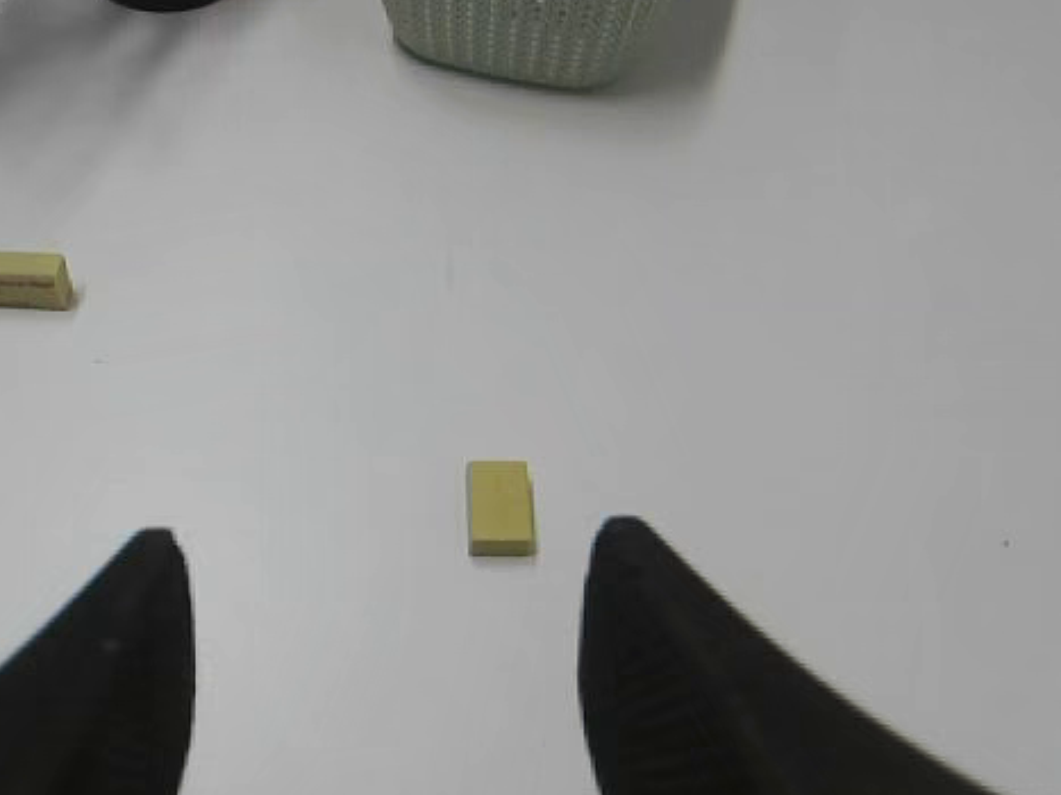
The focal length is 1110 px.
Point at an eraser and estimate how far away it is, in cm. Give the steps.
Pixel: (498, 487)
Edge pixels: (502, 462), (502, 555)
Size in pixels = 555 − 462 = 93 px
True size ≈ 3.3 cm
Distance from the camera = focal length × true size / size in pixels = 1110 × 3.3 / 93 = 39.4 cm
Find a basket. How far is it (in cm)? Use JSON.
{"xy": [478, 5], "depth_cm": 49.1}
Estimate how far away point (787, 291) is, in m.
0.45
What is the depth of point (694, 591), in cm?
10.1
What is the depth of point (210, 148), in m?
0.49
